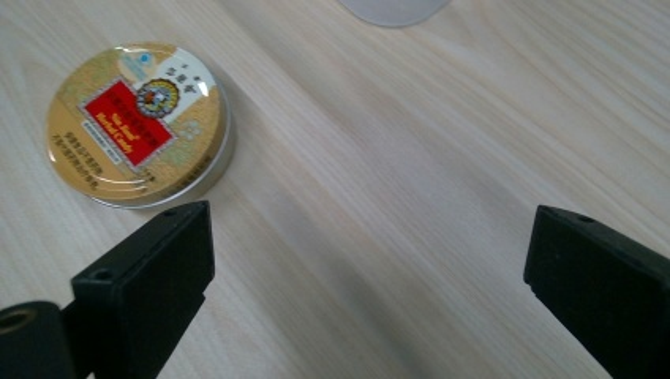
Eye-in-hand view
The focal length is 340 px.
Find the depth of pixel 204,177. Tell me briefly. Depth: 138 millimetres.
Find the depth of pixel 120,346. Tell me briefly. Depth: 57 millimetres.
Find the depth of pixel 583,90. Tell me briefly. Depth: 163 millimetres.
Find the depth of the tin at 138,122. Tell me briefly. Depth: 134 millimetres.
